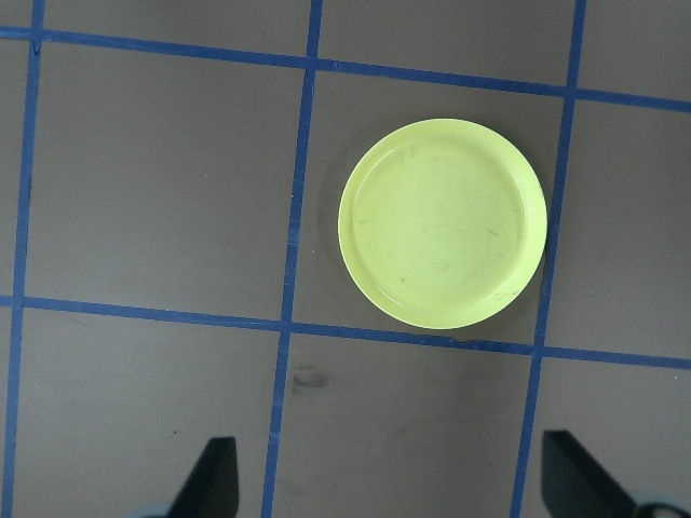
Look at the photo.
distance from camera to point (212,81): 44 centimetres
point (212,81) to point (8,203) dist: 21 centimetres
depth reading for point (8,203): 45 centimetres
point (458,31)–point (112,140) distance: 32 centimetres
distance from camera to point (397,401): 47 centimetres
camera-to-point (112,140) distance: 44 centimetres
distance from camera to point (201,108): 44 centimetres
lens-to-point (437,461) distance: 48 centimetres
